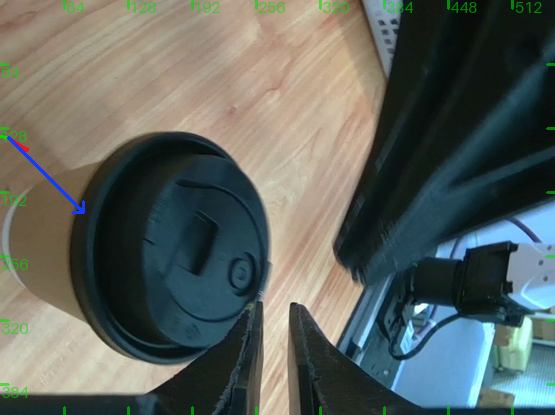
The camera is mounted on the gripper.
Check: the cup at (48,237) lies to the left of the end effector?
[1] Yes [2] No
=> [1] Yes
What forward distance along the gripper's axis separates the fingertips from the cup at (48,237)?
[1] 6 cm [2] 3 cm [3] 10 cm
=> [2] 3 cm
